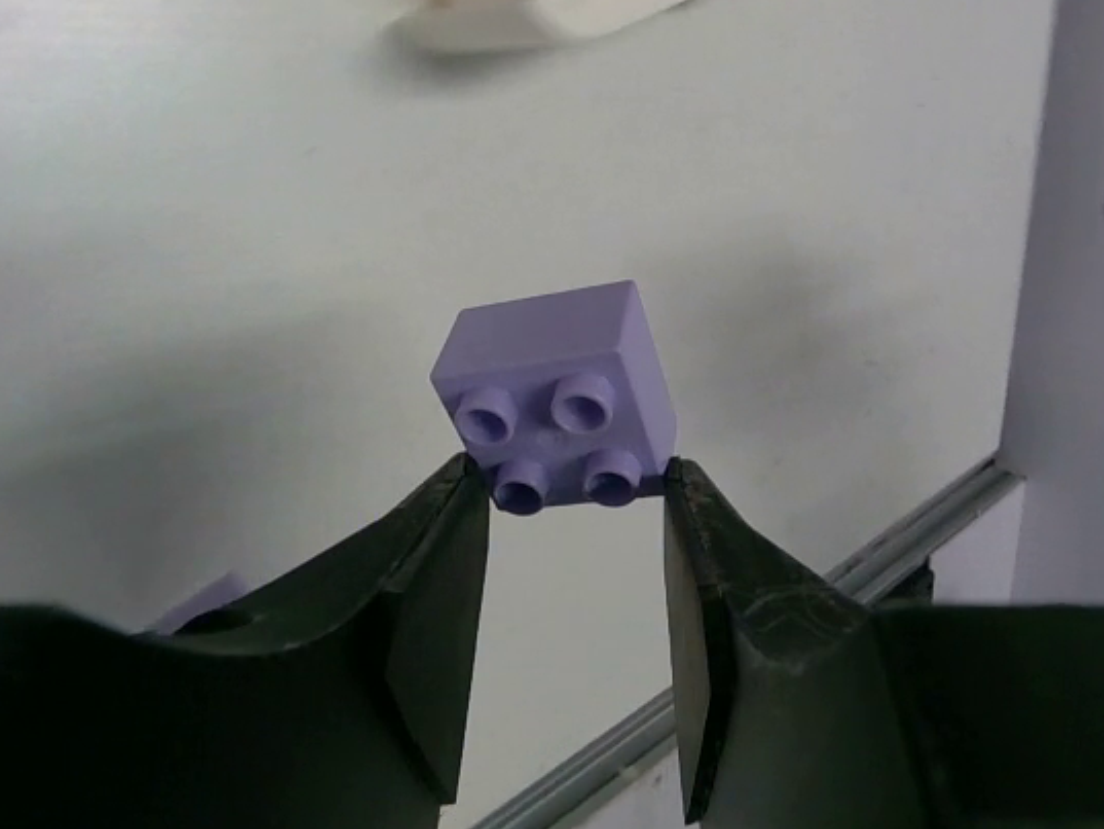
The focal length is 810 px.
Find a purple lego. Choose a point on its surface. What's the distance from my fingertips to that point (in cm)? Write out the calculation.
Where the fingertips would meet: at (576, 475), depth ≈ 14.9 cm
Purple lego: at (549, 385), depth ≈ 12.4 cm
Ahead = object depth - fingertip depth = 12.4 - 14.9 = -2.5 cm
Right of the fingertips ≈ -0.3 cm
Down from the fingertips ≈ -1.7 cm
Total distance = √(ahead² + right² + down²) = √((-2.5)² + (-0.3)² + (-1.7)²) = 3.0 cm
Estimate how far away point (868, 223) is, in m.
0.480
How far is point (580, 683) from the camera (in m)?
0.398
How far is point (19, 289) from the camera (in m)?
0.209
